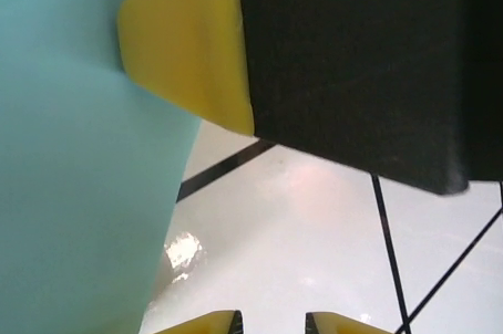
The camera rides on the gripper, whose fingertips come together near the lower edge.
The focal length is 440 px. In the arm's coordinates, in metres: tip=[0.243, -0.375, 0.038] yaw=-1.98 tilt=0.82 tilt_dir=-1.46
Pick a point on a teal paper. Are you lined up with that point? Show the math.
Teal paper: at (50, 163)
Spot straight below the gripper: (203, 296)
Gap right in the picture ≈ -0.035 m
Gap up in the picture ≈ 0.036 m
Picture right, in the arm's axes = (cos(yaw), sin(yaw)) = (cos(-1.98), sin(-1.98)) = (-0.398, -0.917)
Picture up, in the arm's axes = (-sin(yaw), cos(yaw)) = (0.917, -0.398)
Move = gap right × picture right + gap up × picture up = -0.035 × (-0.398, -0.917) + 0.036 × (0.917, -0.398) = (0.047, 0.018) m
New position = tip + move = (0.243, -0.375) + (0.047, 0.018) = (0.290, -0.357) m
Length of the move = √(0.047² + 0.018²) = 0.050 m
Lined up (within 0.02 m)? 0.050 ≥ 0.02, so no
